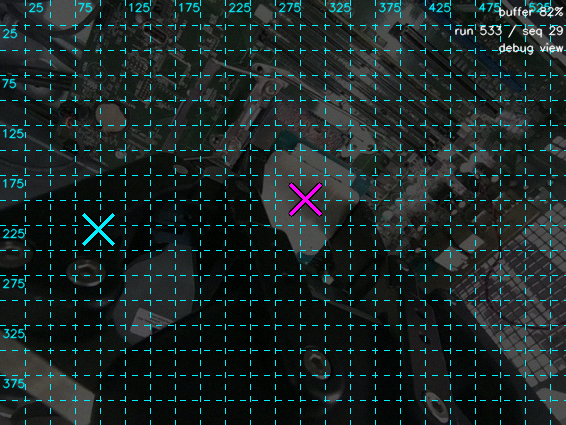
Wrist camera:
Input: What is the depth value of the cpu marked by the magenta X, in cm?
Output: 15.0cm.
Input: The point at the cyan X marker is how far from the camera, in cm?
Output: 7.2cm.
